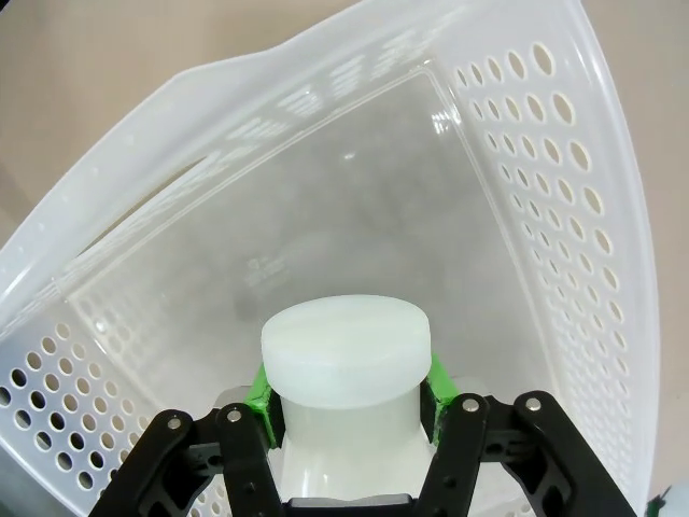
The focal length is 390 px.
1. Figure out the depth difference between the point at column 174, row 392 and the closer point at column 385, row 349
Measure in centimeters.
5.7 cm
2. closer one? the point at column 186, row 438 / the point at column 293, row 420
the point at column 186, row 438
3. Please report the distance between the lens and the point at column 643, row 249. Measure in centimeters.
7.2 cm
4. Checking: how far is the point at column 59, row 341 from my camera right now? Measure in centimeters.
14.0 cm
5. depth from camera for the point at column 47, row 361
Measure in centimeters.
12.9 cm
